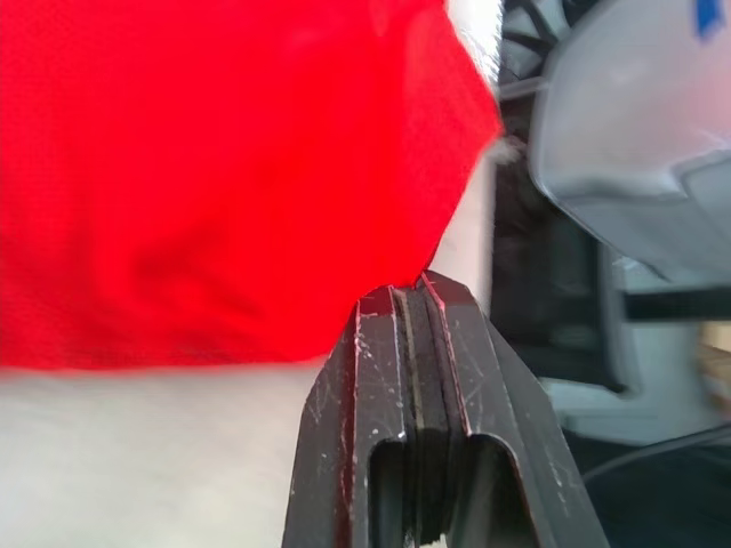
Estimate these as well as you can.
Question: From this vantage point, how far off is the spot at pixel column 562, row 208? Roughly is fine.
Answer: Looks like 28 cm.

Question: What distance is there between the spot at pixel column 305, row 450 and the spot at pixel column 562, row 208? Roughly is fine.
Answer: Estimated: 26 cm.

Question: Is the camera more than 20 cm away from the spot at pixel column 476, row 320? (yes/no)
Answer: no

Question: The spot at pixel column 454, row 308 is how far from the camera? Roughly is fine.
Answer: 7 cm, roughly.

Question: Compute the depth of the spot at pixel column 305, row 450 in camera coordinates. Roughly is fine.
Answer: Somewhere near 6 cm.

Question: I want to know how far the spot at pixel column 375, row 333 is from the camera. Roughly is fine.
Answer: Its depth is about 7 cm.

Question: From where this photo was taken, how far away is the spot at pixel column 492, row 333? Roughly is fine.
Answer: About 7 cm.

